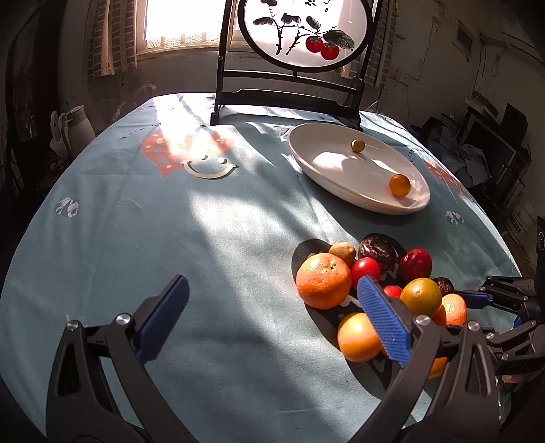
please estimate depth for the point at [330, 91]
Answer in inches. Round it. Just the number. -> 38
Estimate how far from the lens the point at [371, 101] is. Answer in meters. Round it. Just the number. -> 0.99
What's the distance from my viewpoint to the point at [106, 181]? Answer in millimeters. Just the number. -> 217
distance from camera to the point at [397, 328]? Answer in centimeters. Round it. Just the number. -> 6
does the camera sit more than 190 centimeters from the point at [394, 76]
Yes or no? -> No.
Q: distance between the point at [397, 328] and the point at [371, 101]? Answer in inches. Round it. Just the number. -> 50
